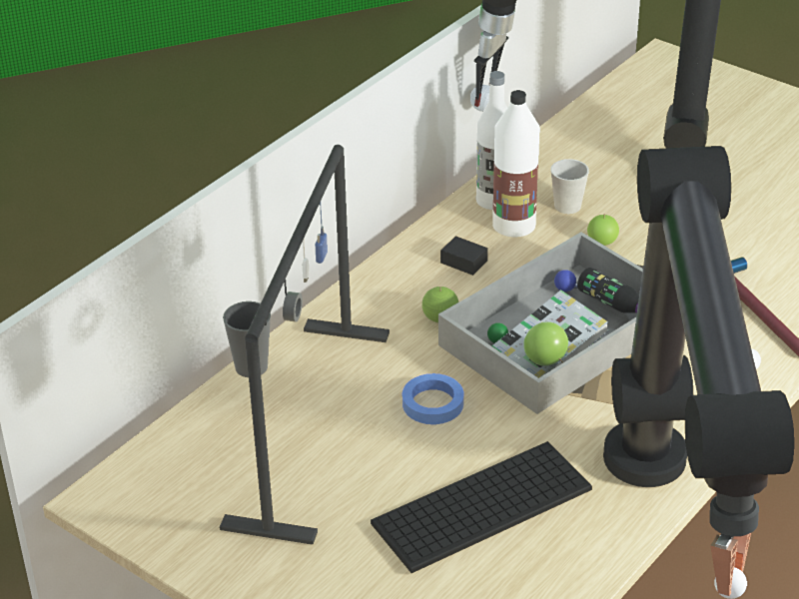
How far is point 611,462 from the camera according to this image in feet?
9.439

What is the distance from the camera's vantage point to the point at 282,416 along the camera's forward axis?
3021 mm

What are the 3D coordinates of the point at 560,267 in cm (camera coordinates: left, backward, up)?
(-31.5, -331.1, 6.3)

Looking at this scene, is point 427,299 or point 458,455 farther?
point 427,299

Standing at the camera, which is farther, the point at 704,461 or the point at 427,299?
the point at 427,299

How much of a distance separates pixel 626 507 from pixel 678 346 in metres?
0.311

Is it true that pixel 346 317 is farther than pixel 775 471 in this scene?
Yes

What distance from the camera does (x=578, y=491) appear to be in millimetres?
2845

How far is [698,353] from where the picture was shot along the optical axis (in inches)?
88.75

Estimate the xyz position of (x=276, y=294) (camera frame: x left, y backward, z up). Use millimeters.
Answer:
(191, -2619, 9)

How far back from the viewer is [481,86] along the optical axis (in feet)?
11.451

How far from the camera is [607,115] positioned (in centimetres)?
379.0

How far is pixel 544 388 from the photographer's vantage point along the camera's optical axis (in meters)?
2.991

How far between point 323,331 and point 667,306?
80.4cm

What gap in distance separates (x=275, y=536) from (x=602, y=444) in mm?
600

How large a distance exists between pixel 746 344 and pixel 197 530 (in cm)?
102.1

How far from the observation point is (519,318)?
3.221m
